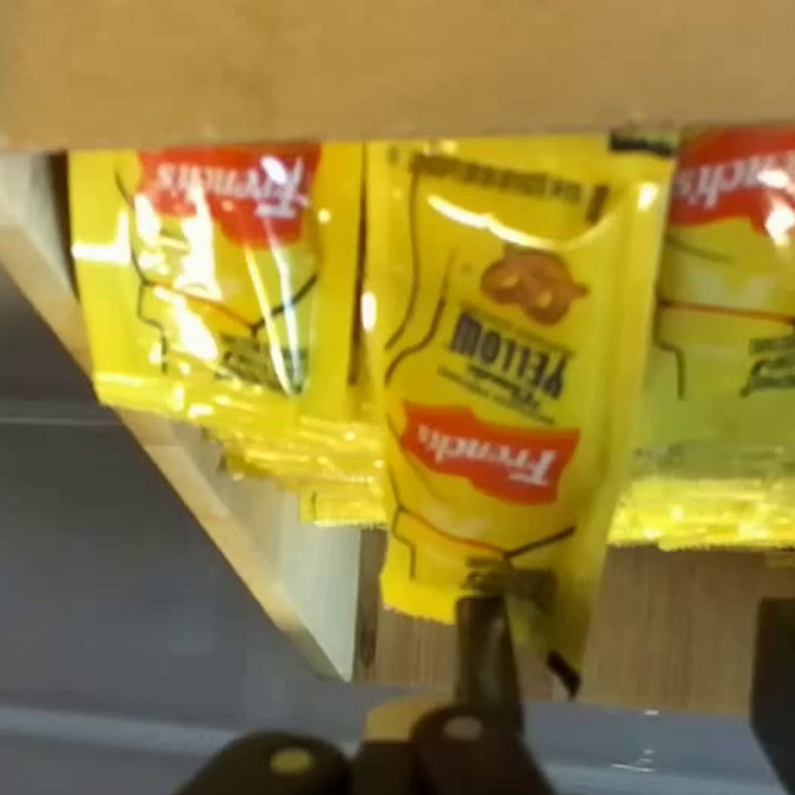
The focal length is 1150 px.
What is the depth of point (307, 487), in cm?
22.6
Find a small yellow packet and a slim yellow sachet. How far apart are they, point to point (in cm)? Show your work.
Small yellow packet: pixel (509, 220), depth ≈ 13.2 cm
Slim yellow sachet: pixel (781, 374), depth ≈ 14.6 cm
Gap in the image plane ≈ 3.9 cm
Depth gap = 14.6 − 13.2 = 1.4 cm
Total distance = √(gap in the image plane² + depth gap²) = √(3.9² + 1.4²) = 4.1 cm
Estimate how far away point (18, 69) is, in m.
0.14
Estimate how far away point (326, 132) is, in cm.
12.7
